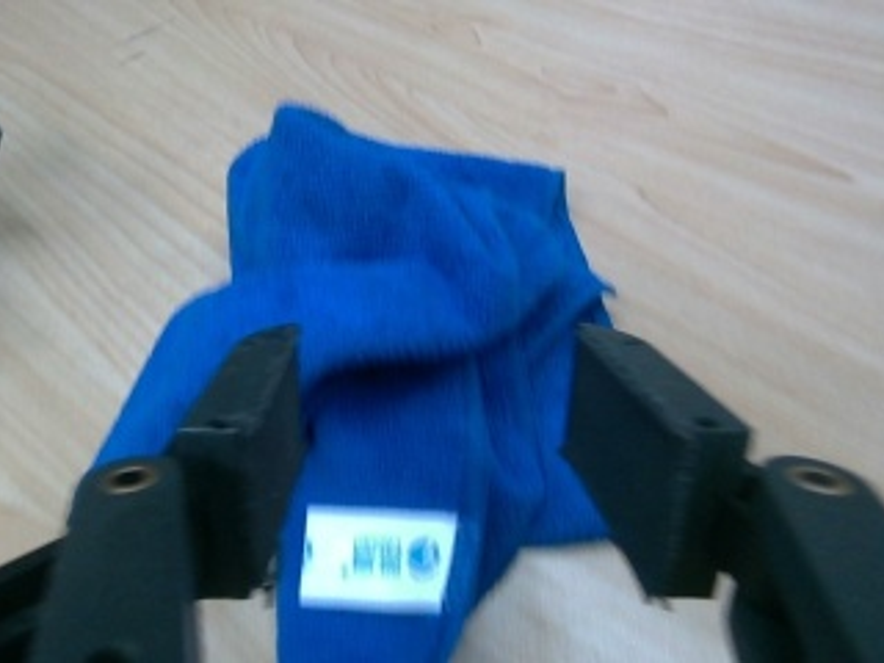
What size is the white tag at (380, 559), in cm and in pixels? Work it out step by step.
Actual span: about 3.2 cm
Endpoints: (304, 556), (447, 563)
Apparent span = sqrt((447 - 304)^2 + (563 - 556)^2) = 143 px
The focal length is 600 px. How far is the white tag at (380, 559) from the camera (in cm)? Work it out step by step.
Depth = focal length * actual span / apparent span = 600 * 3.2 / 143 = 13.4 cm
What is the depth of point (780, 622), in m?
0.062
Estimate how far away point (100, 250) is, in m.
0.236
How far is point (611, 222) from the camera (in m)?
0.217
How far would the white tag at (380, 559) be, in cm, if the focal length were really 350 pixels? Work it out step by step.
Depth = focal length * actual span / apparent span = 350 * 3.2 / 143 = 7.8 cm
